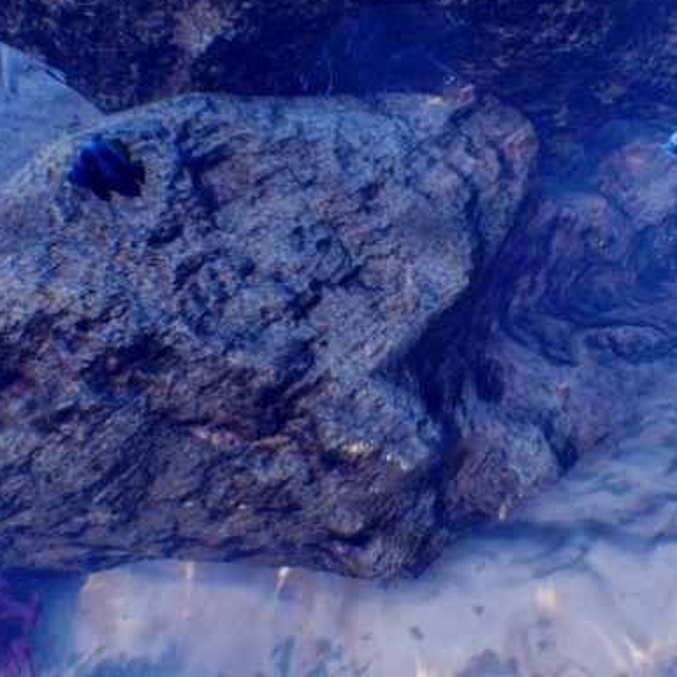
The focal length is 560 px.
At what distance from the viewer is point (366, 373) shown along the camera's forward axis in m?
4.02

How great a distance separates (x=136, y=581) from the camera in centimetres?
547

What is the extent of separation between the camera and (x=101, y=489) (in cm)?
421

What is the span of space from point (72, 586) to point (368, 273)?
3.99m

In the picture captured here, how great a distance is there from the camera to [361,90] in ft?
15.8

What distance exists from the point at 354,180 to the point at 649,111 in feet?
11.5

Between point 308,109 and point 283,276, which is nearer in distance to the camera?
point 283,276

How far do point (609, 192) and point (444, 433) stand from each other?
4.13 meters

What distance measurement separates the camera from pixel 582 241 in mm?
6216

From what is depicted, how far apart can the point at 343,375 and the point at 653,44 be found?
13.3 feet

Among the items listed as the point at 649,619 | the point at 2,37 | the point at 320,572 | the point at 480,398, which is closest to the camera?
the point at 649,619

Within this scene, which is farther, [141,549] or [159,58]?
[141,549]

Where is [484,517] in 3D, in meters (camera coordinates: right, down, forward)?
(1.21, 1.44, 4.66)

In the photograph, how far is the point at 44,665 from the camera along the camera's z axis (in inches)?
203

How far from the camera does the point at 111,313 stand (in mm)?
3617

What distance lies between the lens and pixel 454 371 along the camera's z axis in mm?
4701

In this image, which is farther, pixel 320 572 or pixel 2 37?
pixel 320 572

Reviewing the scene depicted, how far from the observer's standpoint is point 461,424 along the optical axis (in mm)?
4364

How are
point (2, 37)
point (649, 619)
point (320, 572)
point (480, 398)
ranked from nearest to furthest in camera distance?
point (649, 619)
point (2, 37)
point (480, 398)
point (320, 572)

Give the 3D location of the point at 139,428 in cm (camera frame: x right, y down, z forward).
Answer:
(-130, 57, 394)

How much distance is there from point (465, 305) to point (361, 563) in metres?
2.16

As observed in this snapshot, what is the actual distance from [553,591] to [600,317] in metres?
3.29

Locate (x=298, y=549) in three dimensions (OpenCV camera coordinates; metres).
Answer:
(-0.31, 1.70, 4.88)
